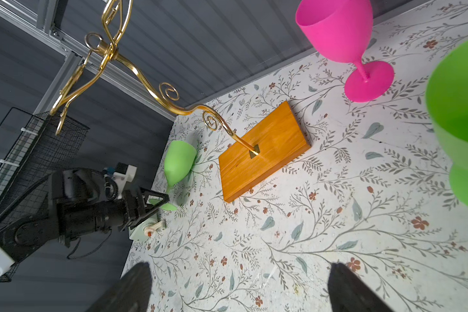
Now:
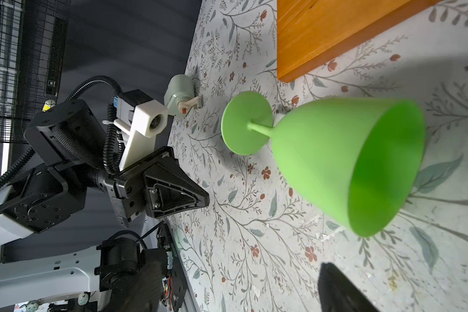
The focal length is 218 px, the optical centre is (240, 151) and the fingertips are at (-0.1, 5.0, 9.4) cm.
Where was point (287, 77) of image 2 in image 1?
[229, 199]
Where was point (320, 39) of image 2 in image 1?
[243, 180]
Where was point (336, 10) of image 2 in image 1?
[248, 167]
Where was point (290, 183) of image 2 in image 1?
[240, 262]
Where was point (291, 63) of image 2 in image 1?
[230, 191]
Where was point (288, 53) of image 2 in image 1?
[228, 187]
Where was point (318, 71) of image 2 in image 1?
[245, 194]
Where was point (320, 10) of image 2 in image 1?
[241, 168]
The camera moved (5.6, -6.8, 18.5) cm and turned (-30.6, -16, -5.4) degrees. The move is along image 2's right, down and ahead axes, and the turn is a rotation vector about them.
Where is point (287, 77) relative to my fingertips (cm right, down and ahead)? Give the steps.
Match in image 1: (229, 199)
Lens distortion: small
With the camera's turn undone = (229, 199) rotated by (30.6, 16, 5.4) degrees = (294, 80)
Parallax in x = 294 - 287 = 7 px, too small to triangulate
Depth by eye ≈ 25.8 cm
Right of the camera ≈ 5.6 cm
Down from the camera ≈ -8.3 cm
From the fingertips = (right, down, depth) - fingertips = (5.6, -8.3, 25.8) - (-0.1, 5.0, 9.4) = (5.7, -13.3, 16.4) cm
Between the fingers? no
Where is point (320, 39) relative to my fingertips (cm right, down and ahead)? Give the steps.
Match in image 1: (243, 180)
Lens distortion: small, but non-square pixels can throw off triangulation
Depth by eye ≈ 21.7 cm
Right of the camera ≈ 8.1 cm
Down from the camera ≈ -10.5 cm
From the fingertips = (right, down, depth) - fingertips = (8.1, -10.5, 21.7) - (-0.1, 5.0, 9.4) = (8.2, -15.5, 12.3) cm
Between the fingers? no
